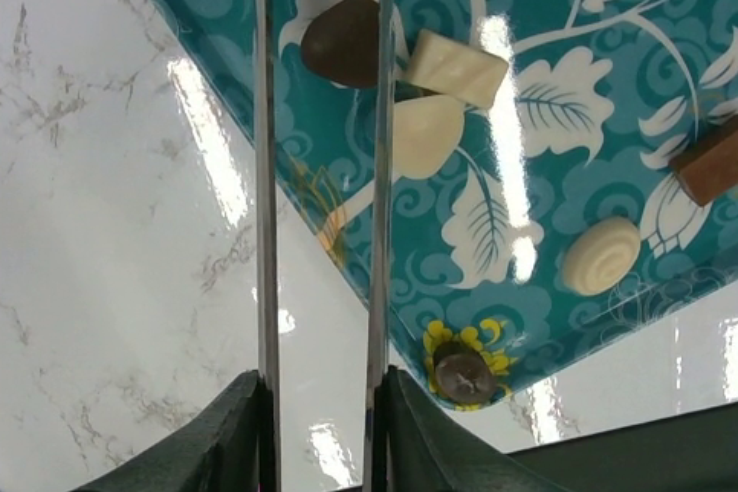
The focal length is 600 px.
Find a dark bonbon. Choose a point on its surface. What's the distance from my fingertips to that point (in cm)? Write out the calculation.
Where the fingertips would meet: at (321, 385), depth ≈ 14.9 cm
Dark bonbon: at (343, 42), depth ≈ 21.5 cm
Ahead = object depth − fingertip depth = 21.5 − 14.9 = 6.6 cm
Right of the fingertips ≈ 0.7 cm
Down from the fingertips ≈ -11.6 cm
Total distance = √(ahead² + right² + down²) = √(6.6² + 0.7² + (-11.6)²) = 13.4 cm
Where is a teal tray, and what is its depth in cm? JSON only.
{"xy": [625, 142], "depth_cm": 25.2}
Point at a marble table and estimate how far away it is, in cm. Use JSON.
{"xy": [16, 248], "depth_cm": 27.4}
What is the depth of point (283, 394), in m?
0.31
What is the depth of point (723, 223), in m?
0.27
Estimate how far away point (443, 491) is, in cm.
7.9
